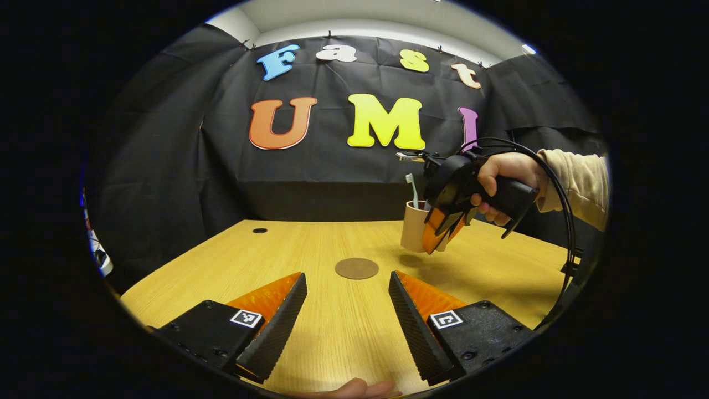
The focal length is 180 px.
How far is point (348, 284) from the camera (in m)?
0.270
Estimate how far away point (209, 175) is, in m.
0.521
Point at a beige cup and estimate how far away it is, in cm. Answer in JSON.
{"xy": [412, 228], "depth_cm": 32.0}
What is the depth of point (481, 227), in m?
0.562
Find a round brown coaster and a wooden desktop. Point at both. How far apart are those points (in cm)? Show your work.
Round brown coaster: pixel (356, 268), depth ≈ 32.3 cm
Wooden desktop: pixel (310, 332), depth ≈ 15.1 cm
Offset across the image ≈ 6.6 cm
Depth offset = 32.3 - 15.1 = 17.2 cm
Straight-line distance = sqrt(offset across the image^2 + depth offset^2) = sqrt(6.6^2 + 17.2^2) = 18.4 cm
